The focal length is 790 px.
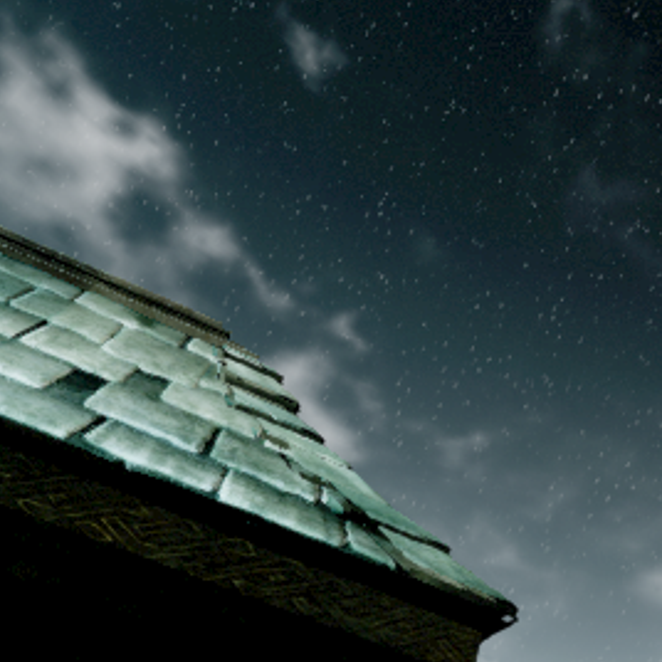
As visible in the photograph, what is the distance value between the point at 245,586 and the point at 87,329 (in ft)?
5.38

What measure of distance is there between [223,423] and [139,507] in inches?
33.4

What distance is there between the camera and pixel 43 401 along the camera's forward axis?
262cm

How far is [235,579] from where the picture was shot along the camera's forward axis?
2.30 metres

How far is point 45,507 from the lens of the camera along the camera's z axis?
228 centimetres

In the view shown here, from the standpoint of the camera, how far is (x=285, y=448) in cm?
318

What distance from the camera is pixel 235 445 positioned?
9.80 ft

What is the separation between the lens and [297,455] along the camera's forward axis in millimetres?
3087

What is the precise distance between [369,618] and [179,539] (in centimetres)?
63

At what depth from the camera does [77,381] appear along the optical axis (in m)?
3.00

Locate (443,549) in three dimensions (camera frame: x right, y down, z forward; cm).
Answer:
(40, 78, 270)

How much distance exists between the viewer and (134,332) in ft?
12.4

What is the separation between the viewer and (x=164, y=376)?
11.2ft

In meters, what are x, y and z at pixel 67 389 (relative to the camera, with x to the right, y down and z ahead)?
(-0.92, 0.23, 2.87)

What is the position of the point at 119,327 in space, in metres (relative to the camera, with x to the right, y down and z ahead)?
(-0.95, 0.02, 3.75)
